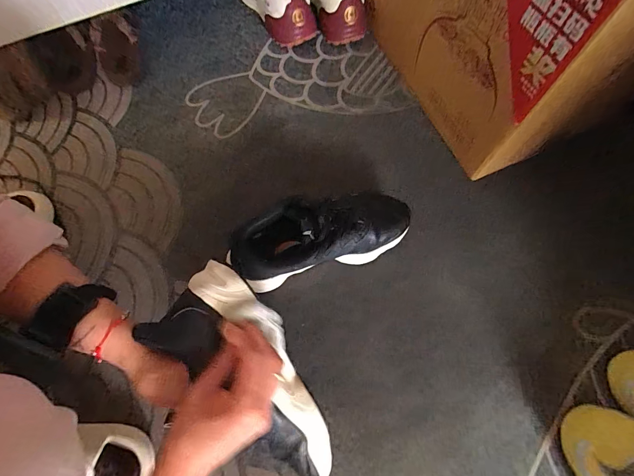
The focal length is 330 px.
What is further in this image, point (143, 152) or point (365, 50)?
point (365, 50)

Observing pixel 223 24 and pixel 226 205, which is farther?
pixel 223 24

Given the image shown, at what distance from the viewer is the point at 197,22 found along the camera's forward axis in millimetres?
734

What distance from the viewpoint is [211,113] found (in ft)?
2.06

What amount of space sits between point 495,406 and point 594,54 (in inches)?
17.02

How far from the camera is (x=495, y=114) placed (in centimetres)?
46.7

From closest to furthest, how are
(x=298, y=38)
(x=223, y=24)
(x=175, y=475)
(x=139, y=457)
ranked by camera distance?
(x=175, y=475)
(x=139, y=457)
(x=298, y=38)
(x=223, y=24)

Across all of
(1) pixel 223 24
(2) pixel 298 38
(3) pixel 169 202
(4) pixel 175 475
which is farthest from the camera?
(1) pixel 223 24

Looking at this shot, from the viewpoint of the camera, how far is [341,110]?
630mm

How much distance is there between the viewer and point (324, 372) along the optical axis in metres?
0.46

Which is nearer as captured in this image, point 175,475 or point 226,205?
point 175,475

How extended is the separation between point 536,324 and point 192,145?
25.01 inches

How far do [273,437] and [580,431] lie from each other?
381mm

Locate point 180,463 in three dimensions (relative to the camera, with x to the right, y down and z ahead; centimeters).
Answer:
(-10.8, 17.9, 26.2)

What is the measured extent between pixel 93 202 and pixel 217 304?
0.40m

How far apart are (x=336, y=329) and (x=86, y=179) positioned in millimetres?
505

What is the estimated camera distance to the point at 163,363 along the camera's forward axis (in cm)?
31.5

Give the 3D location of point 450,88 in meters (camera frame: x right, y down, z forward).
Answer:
(0.213, -0.239, 0.527)

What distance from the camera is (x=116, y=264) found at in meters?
0.53

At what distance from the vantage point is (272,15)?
0.66 metres

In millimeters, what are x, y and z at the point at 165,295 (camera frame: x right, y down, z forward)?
(-237, 90, 517)

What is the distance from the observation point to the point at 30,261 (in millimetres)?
315

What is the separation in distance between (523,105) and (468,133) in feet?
0.40
